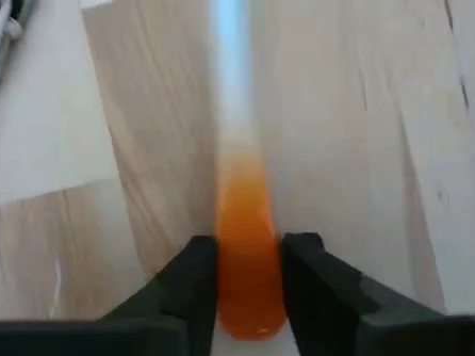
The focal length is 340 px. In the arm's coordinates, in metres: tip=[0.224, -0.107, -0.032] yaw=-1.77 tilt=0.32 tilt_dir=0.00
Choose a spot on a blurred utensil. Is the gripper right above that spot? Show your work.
Blurred utensil: at (248, 265)
Going straight down, the gripper lands at: (244, 250)
Offset right in the image ≈ 0.000 m
Offset up in the image ≈ 0.000 m
Image right, in the arm's axes = (cos(yaw), sin(yaw)) = (cos(-1.77), sin(-1.77)) = (-0.198, -0.980)
Image up, in the arm's axes = (-sin(yaw), cos(yaw)) = (0.980, -0.198)
Move = offset right * image right + offset up * image up = 0.000 * (-0.198, -0.980) + 0.000 * (0.980, -0.198) = (0.000, 0.000) m
Target = tip + move = (0.224, -0.107) + (0.000, 0.000) = (0.224, -0.107) m
Length of the move = sqrt(0.000^2 + 0.000^2) = 0.000 m
Lined up (within 0.02 m)? 0.000 < 0.02, so yes
